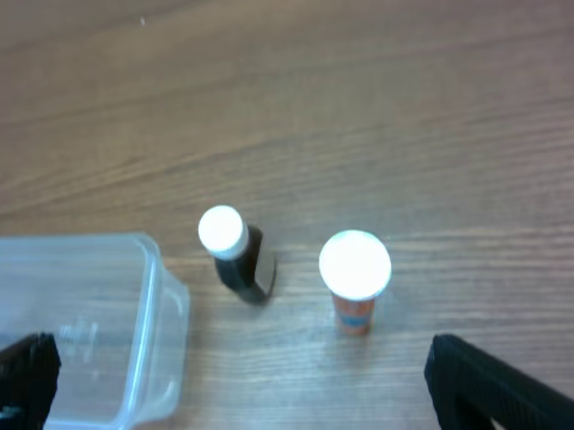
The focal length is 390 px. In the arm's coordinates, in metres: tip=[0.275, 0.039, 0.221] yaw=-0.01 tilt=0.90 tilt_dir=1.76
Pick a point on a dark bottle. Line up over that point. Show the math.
Dark bottle: at (231, 238)
Where the gripper would land: (309, 386)
Offset right in the picture ≈ -0.035 m
Offset up in the picture ≈ 0.084 m
Picture right, in the arm's axes = (cos(yaw), sin(yaw)) = (cos(-0.01), sin(-0.01)) = (1.000, -0.010)
Picture up, in the arm's axes = (-sin(yaw), cos(yaw)) = (0.010, 1.000)
Move = offset right × picture right + offset up × picture up = -0.035 × (1.000, -0.010) + 0.084 × (0.010, 1.000) = (-0.034, 0.084) m
Target = tip + move = (0.275, 0.039) + (-0.034, 0.084) = (0.241, 0.123) m
Distance to move = √((-0.034)² + 0.084²) = 0.091 m
Lined up before the move (within 0.02 m)? 0.091 ≥ 0.02, so no
